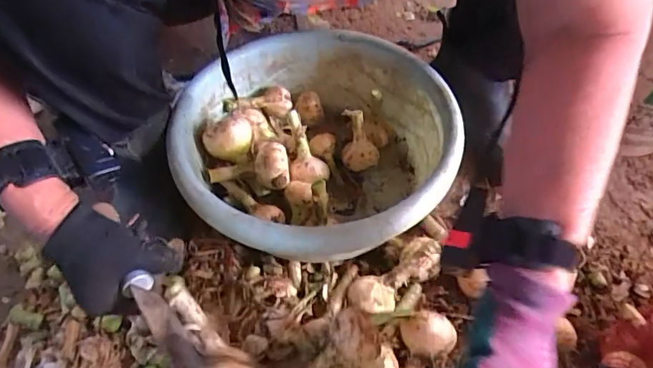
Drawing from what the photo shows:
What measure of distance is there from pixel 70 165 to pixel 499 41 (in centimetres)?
47.6

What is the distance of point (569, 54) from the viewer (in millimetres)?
319

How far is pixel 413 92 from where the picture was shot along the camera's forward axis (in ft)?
1.944

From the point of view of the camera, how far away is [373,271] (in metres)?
0.554

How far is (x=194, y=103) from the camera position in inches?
22.17

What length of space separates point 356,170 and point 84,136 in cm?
32.7

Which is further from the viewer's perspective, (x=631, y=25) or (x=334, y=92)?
(x=334, y=92)

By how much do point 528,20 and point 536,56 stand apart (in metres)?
0.027

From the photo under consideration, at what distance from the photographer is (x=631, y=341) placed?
1.514ft

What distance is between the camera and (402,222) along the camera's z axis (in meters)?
0.432

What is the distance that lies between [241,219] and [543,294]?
0.265 metres

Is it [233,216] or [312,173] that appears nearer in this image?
[233,216]

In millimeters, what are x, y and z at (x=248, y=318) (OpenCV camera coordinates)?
(-83, 142, 484)

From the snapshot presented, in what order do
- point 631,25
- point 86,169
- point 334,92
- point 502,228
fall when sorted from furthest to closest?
point 334,92, point 86,169, point 502,228, point 631,25

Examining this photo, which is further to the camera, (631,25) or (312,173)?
(312,173)

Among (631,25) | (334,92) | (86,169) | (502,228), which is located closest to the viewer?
(631,25)

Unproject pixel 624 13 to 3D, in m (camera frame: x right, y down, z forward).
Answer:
(0.196, -0.112, 0.301)

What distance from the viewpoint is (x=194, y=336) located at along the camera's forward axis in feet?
1.365

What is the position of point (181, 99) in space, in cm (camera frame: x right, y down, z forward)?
(-17.3, -10.1, 54.6)

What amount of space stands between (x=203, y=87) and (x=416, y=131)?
28.2 cm

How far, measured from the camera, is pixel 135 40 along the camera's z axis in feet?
1.117

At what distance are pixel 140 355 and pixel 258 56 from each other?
0.389 m

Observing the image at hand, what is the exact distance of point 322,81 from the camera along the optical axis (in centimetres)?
67.1
